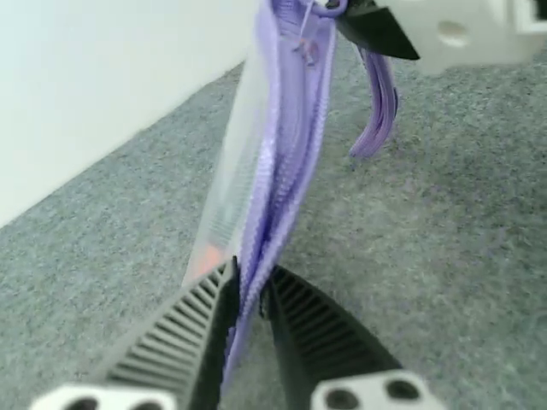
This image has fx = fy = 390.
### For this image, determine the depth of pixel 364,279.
The depth is 28.1 cm.

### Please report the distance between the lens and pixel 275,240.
Around 11.8 cm.

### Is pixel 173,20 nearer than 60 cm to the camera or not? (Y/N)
Y

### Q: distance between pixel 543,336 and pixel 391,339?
Looks like 9.0 cm.

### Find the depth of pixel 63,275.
I'd estimate 34.2 cm.

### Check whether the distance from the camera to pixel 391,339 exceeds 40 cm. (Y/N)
N

